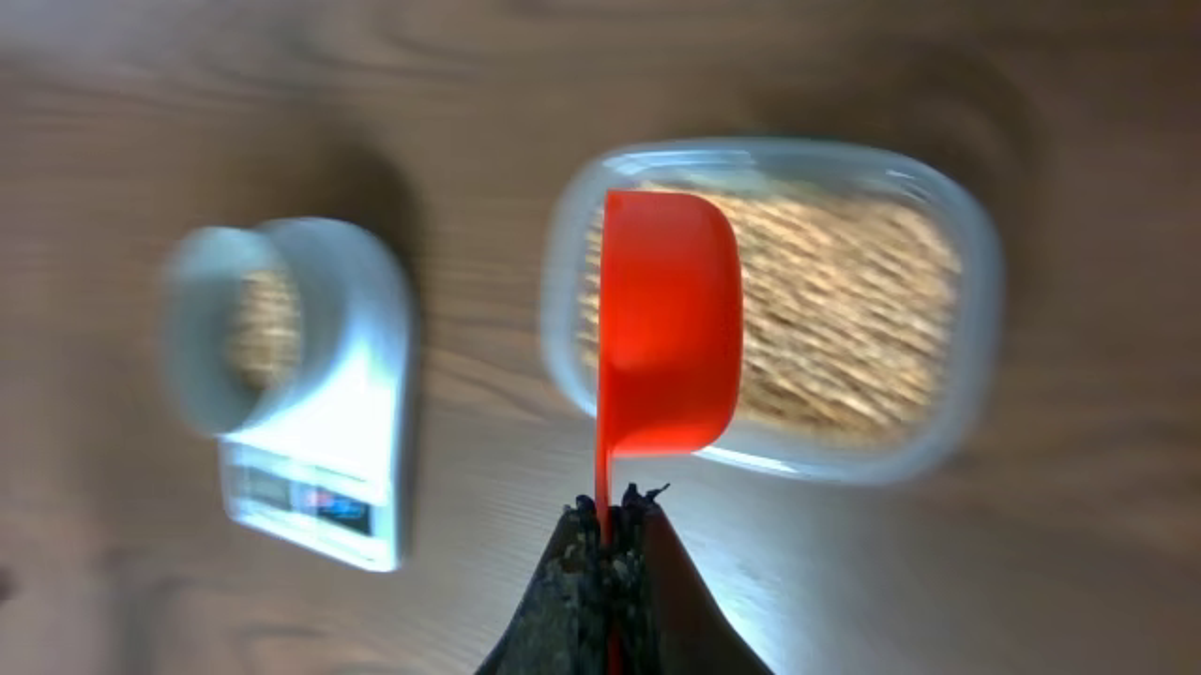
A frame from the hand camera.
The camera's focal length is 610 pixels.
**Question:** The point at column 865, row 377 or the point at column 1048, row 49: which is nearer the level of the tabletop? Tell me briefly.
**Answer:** The point at column 1048, row 49 is lower.

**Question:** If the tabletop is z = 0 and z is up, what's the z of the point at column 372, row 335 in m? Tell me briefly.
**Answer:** It's 0.034 m up.

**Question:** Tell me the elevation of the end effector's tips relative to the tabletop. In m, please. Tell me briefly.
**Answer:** I'd estimate 0.216 m.

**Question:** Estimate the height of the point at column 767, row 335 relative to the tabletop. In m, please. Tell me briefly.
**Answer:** It's 0.051 m up.

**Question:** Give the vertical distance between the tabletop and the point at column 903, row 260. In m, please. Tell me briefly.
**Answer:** It's 0.054 m up.

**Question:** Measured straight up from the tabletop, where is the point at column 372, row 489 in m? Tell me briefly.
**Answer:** Its height is 0.020 m.

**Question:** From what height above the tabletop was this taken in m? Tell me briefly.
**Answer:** It's 0.301 m up.

